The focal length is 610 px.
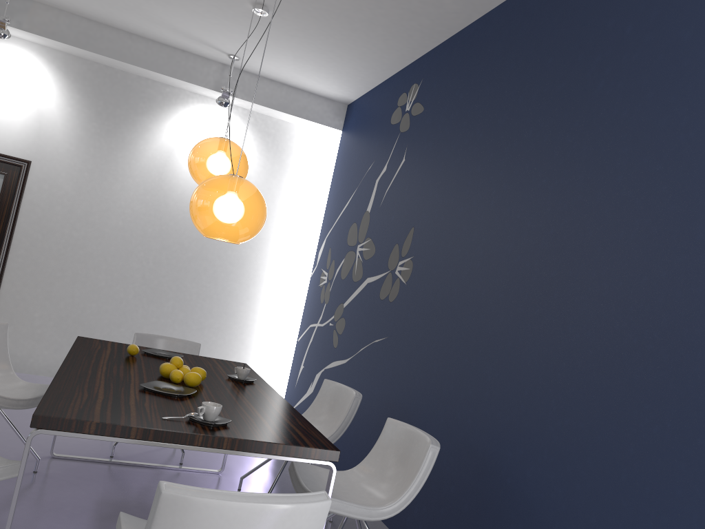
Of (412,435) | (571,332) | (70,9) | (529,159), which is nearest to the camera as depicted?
(571,332)

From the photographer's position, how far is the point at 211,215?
2701mm

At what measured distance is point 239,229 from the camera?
275cm

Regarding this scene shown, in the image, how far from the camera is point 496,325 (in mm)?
3299

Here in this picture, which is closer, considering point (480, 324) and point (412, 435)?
point (412, 435)

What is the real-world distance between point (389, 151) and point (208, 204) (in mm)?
2898

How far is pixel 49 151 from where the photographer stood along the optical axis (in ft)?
19.9

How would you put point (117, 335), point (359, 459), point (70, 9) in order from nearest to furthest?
point (359, 459) → point (70, 9) → point (117, 335)

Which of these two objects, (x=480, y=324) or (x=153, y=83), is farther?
(x=153, y=83)

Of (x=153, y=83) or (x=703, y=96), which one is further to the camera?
(x=153, y=83)

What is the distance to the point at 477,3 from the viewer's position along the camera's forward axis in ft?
13.5

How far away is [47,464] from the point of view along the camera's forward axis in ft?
12.4

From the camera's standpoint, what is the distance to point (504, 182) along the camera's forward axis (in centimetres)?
353

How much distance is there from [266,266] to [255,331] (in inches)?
29.2

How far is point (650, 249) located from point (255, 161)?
5022 millimetres

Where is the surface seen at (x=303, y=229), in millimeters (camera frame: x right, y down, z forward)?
(-564, -398, 6993)

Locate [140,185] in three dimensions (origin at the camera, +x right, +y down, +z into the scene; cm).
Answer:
(-221, -82, 637)

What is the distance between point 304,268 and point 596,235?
4576 millimetres

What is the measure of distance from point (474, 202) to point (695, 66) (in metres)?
1.54

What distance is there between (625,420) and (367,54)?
12.9 ft

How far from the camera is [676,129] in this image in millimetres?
2453

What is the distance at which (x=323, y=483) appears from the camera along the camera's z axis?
3013mm

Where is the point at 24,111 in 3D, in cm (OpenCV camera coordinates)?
(-322, -150, 599)
